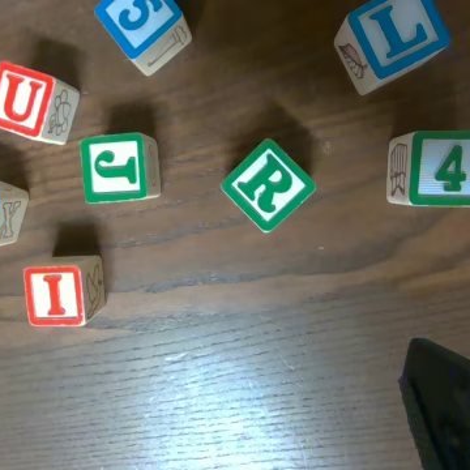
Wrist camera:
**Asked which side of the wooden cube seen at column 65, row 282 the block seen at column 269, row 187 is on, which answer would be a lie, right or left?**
Left

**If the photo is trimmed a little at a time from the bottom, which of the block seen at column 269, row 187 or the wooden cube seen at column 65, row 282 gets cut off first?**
The wooden cube

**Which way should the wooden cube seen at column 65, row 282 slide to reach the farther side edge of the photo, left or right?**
Right

